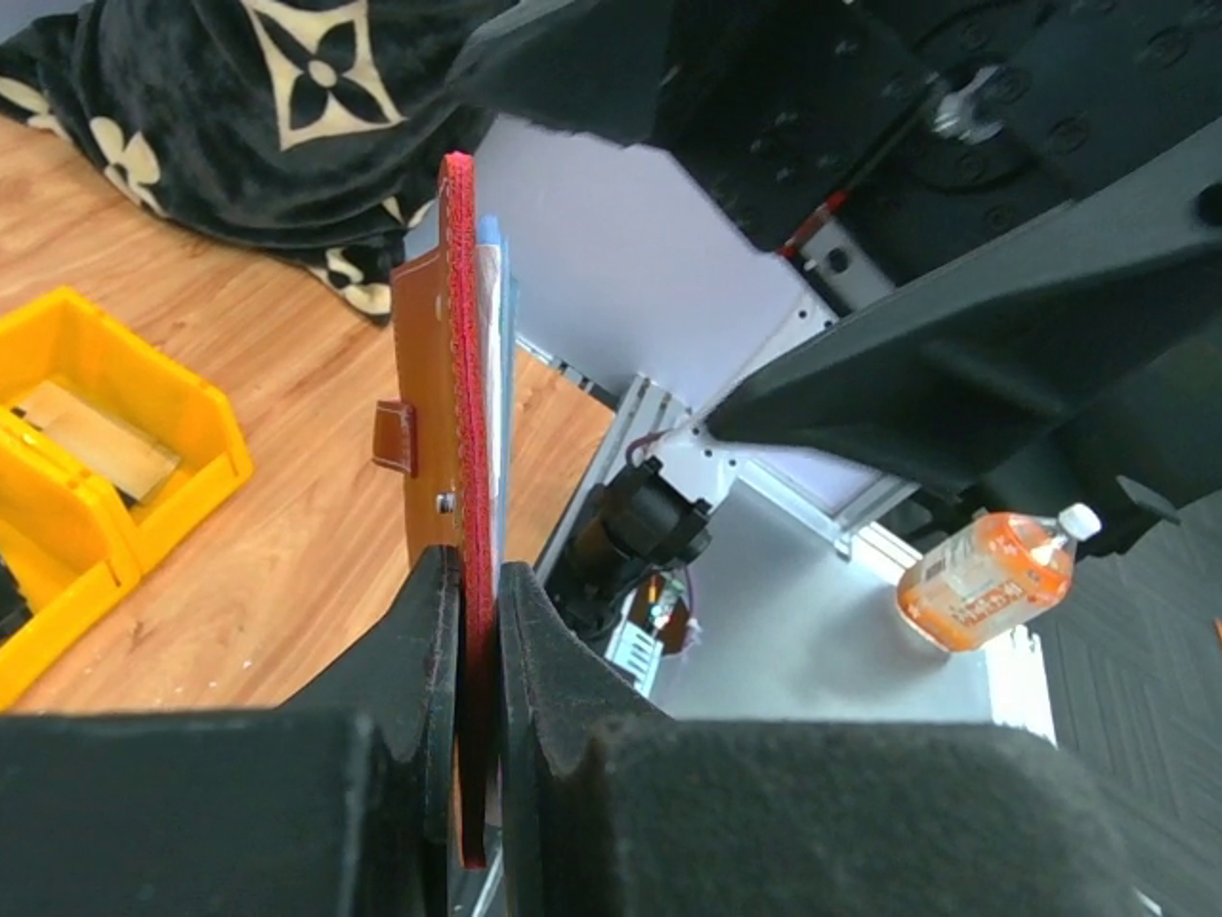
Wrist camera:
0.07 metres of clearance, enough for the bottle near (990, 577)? nope
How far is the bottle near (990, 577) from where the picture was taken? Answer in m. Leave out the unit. 0.816
